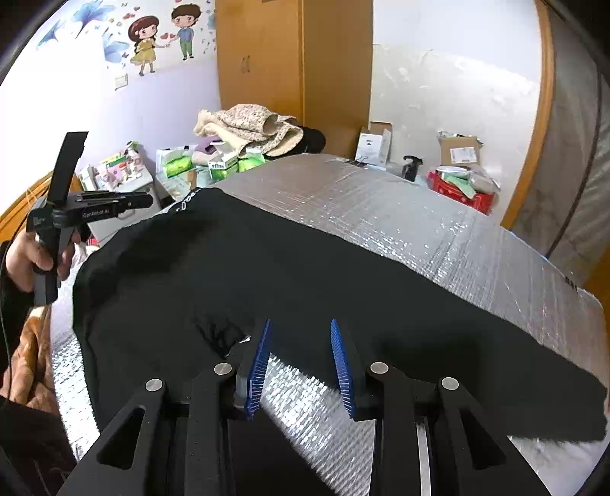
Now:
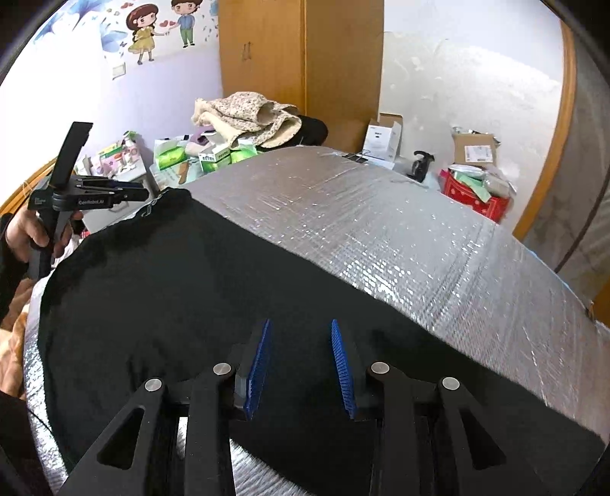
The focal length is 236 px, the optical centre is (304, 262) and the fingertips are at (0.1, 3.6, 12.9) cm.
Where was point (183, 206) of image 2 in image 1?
[215, 204]
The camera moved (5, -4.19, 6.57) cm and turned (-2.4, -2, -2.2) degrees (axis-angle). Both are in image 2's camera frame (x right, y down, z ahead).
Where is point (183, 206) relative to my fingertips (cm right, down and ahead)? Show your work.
Match in image 1: (215, 204)
Lens distortion: too large to triangulate
Depth ≈ 29.3 cm
Right of the camera ≈ -16.8 cm
Down from the camera ≈ -7.7 cm
Offset = (right, down, depth) - fingertips = (-16.8, -7.7, 29.3) - (0.1, 3.6, 12.9) = (-16.9, -11.3, 16.4) cm
Is that point where the fingertips would close? no
